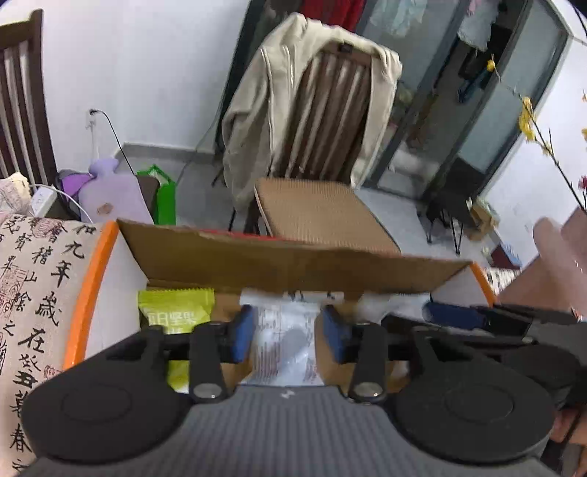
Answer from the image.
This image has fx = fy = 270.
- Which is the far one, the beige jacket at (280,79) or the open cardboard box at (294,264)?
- The beige jacket.
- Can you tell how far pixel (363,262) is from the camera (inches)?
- About 8.2 inches.
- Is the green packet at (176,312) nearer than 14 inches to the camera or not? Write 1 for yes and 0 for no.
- 1
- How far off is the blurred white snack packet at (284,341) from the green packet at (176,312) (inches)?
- About 2.9 inches.
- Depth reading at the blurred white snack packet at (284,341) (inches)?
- About 6.9 inches.
